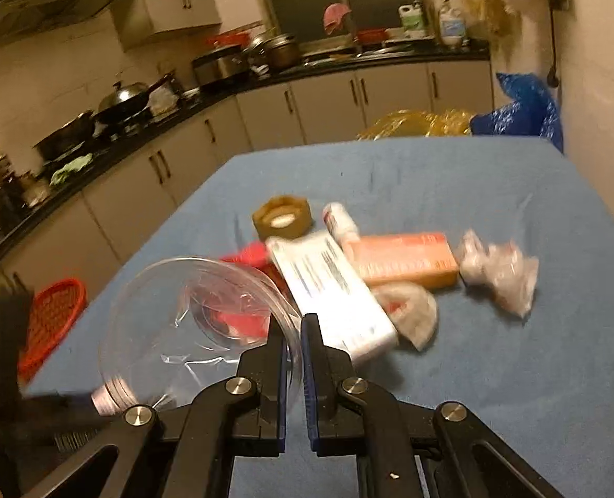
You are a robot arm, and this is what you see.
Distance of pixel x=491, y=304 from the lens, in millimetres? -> 251
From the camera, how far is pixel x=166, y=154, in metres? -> 1.250
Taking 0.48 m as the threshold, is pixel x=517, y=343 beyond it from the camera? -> no
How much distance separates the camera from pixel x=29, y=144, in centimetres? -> 99.5
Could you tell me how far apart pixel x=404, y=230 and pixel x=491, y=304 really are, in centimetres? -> 14.4
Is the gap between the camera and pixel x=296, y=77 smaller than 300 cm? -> yes
